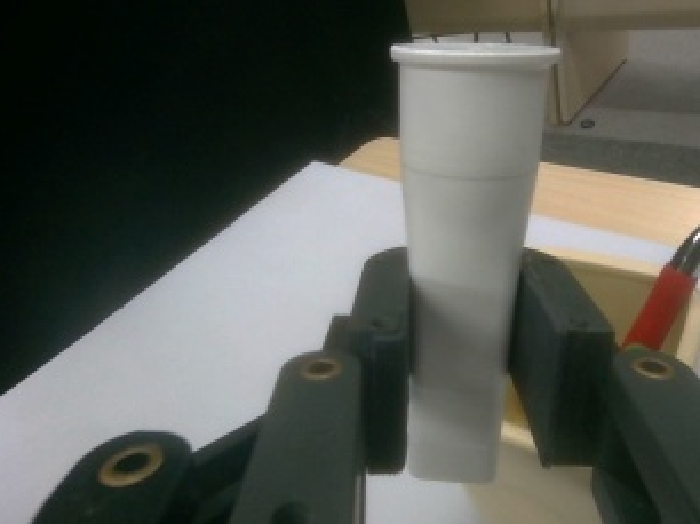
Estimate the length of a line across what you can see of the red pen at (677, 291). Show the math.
Real size ≈ 1.1 cm
Edge pixels: (658, 281), (690, 298)
Size in pixels = √((690 - 658)² + (298 - 281)²) = 36 px
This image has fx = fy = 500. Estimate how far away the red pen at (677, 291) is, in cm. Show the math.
Distance = focal length × real size / size in pixels = 500 × 1.1 / 36 = 15.3 cm
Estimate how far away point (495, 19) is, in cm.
158.4
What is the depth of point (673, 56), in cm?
203.0
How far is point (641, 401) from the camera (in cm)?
6.2
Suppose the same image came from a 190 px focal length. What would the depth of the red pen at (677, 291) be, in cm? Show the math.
Distance = focal length × real size / size in pixels = 190 × 1.1 / 36 = 5.8 cm
